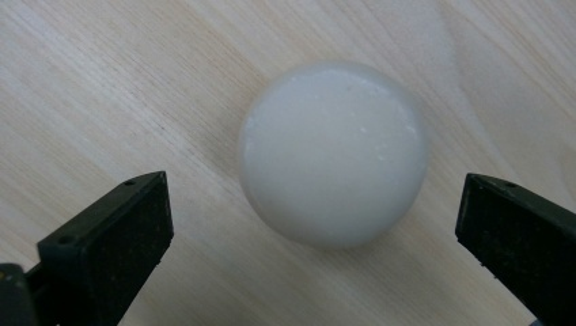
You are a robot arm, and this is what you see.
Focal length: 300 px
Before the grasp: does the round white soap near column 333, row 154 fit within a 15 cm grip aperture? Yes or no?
yes
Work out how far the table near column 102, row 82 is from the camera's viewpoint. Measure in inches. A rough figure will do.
5 in
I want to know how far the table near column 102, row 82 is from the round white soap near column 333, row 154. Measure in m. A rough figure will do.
0.11 m
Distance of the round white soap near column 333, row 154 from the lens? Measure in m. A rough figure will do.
0.09 m
